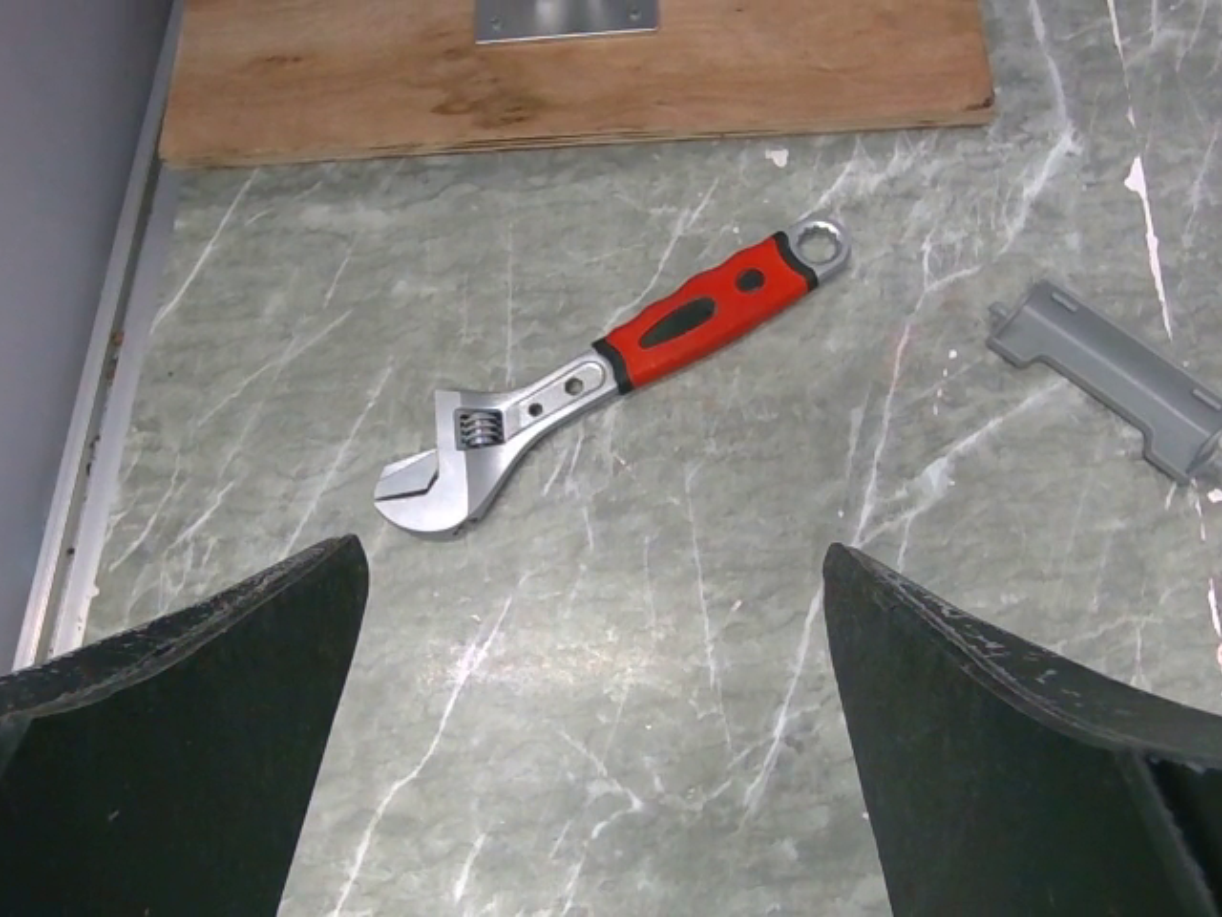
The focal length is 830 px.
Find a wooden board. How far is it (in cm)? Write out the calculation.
Location: (314, 81)
Edges: (174, 83), (990, 83)
Size in the image = 990 − 174 = 816 px
True size ≈ 43.7 cm
Distance from the camera = focal length × true size / size in the image = 830 × 43.7 / 816 = 44.4 cm
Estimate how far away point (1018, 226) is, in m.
0.404
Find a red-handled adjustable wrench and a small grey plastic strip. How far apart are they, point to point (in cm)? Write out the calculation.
Red-handled adjustable wrench: at (438, 488), depth ≈ 37.4 cm
Small grey plastic strip: at (1051, 333), depth ≈ 37.9 cm
Gap across the image ≈ 29.1 cm
Depth gap = 37.9 − 37.4 = 0.5 cm
Total distance = √(gap across the image² + depth gap²) = √(29.1² + 0.5²) = 29.1 cm
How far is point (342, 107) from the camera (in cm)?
44.0
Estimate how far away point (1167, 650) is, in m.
0.343
